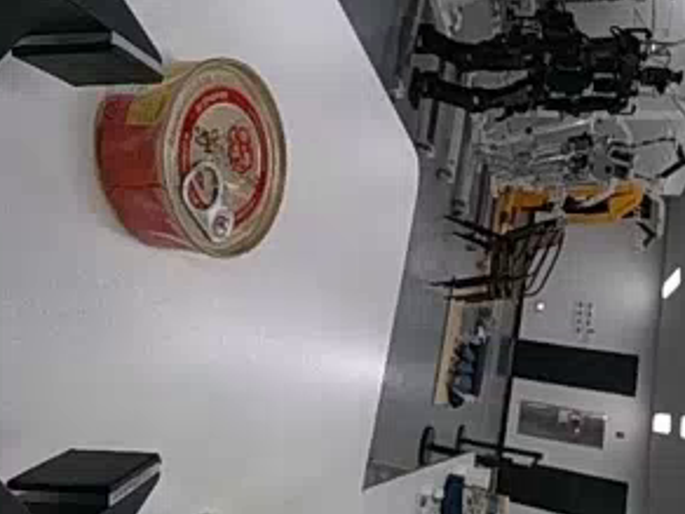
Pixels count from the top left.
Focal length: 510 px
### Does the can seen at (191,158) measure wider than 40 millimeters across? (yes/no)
yes

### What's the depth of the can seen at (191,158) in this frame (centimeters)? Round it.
approx. 19 centimeters

